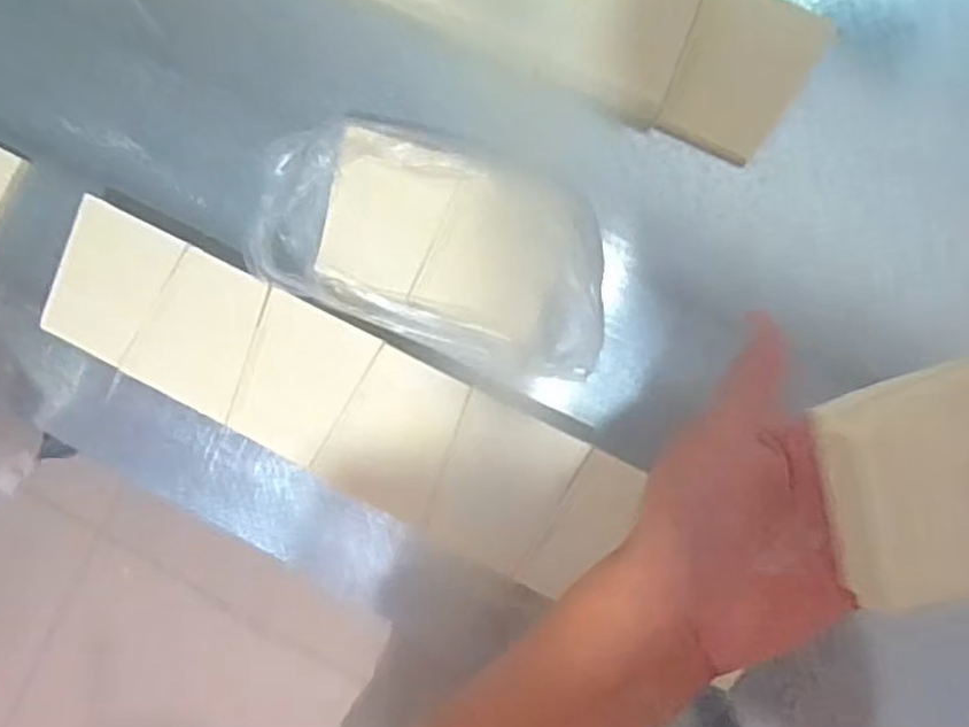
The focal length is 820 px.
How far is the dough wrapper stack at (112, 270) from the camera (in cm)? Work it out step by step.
Edges: (137, 218), (71, 345)
True span ≈ 10.2 cm
Apparent span = √((137 - 71)² + (345 - 218)²) = 143 px
Distance from the camera = focal length × true span / apparent span = 820 × 10.2 / 143 = 58.5 cm
